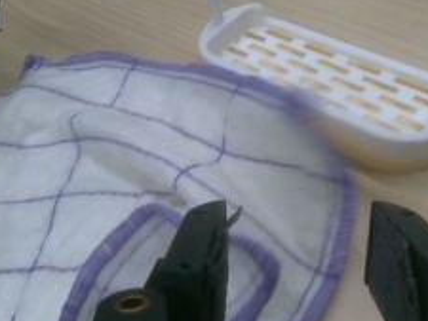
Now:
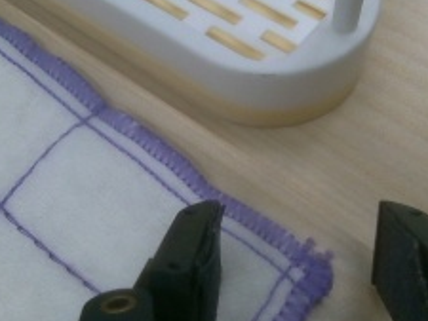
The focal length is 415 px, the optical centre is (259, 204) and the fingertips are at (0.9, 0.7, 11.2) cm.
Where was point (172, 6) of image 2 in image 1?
[337, 103]
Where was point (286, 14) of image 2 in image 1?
[409, 105]
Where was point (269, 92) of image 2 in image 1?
[410, 150]
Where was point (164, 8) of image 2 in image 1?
[333, 104]
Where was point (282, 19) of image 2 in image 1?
[407, 108]
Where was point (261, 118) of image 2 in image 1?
[400, 167]
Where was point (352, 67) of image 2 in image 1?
out of view
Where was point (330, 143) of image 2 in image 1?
out of view
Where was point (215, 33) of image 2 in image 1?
[368, 118]
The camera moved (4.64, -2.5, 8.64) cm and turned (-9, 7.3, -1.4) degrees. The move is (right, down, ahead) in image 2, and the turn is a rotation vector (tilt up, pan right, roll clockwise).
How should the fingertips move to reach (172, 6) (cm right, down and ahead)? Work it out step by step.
Match in image 1: (337, 103)
Lens distortion: small
With the camera's turn undone = (337, 103) rotated by (9, -7.3, 1.4) degrees = (289, 34)
Shift in x = 289 - 172 = 117 px
Pixels from centre = 289 - 259 = 30 px
Depth = (focal length * move right - pixels from centre * move ahead) / shift = (415 * 4.64 - 30 * 8.64) / 117 = (1925.6 - 259.2) / 117 = 1666.4 / 117 = 14.2 cm
Right of the camera = (x - centre x) * depth / focal length = (172 - 259) * 14.2 / 415 = -3.0 cm
Down from the camera = (y - centre y) * depth / focal length = (6 - 204) * 14.2 / 415 = -6.8 cm
From the fingertips = (right, down, depth) - fingertips = (-3.0, -6.8, 14.2) - (0.9, 0.7, 11.2) = (-3.9, -7.5, 3.0) cm
Is that point where the fingertips would close? no
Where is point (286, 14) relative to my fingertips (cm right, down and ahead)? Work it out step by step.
Match in image 1: (409, 105)
Lens distortion: small
With the camera's turn undone = (409, 105) rotated by (9, -7.3, 1.4) degrees = (361, 41)
Shift in x = 361 - 286 = 75 px
Pixels from centre = 361 - 259 = 102 px
Depth = (focal length * move right - pixels from centre * move ahead) / shift = (415 * 4.64 - 102 * 8.64) / 75 = (1925.6 - 881.28) / 75 = 1044.32 / 75 = 13.9 cm
Right of the camera = (x - centre x) * depth / focal length = (286 - 259) * 13.9 / 415 = 0.9 cm
Down from the camera = (y - centre y) * depth / focal length = (14 - 204) * 13.9 / 415 = -6.4 cm
From the fingertips = (right, down, depth) - fingertips = (0.9, -6.4, 13.9) - (0.9, 0.7, 11.2) = (0.0, -7.1, 2.7) cm
Is that point where the fingertips would close? no
